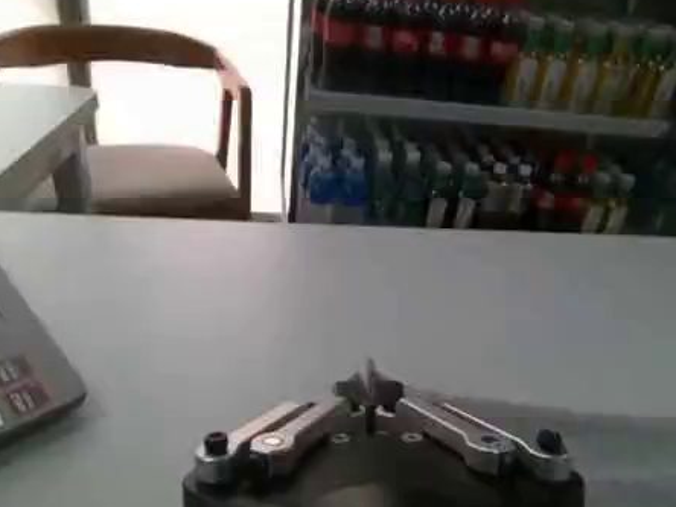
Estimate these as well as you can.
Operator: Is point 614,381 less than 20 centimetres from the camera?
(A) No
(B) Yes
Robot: (A)
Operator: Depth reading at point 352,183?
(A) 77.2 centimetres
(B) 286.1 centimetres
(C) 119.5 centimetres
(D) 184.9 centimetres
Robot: (C)
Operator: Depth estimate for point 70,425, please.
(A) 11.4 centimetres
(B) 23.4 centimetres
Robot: (B)
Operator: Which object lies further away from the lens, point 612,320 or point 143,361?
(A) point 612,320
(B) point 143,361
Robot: (A)
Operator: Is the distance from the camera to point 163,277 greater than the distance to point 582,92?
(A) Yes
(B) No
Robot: (B)
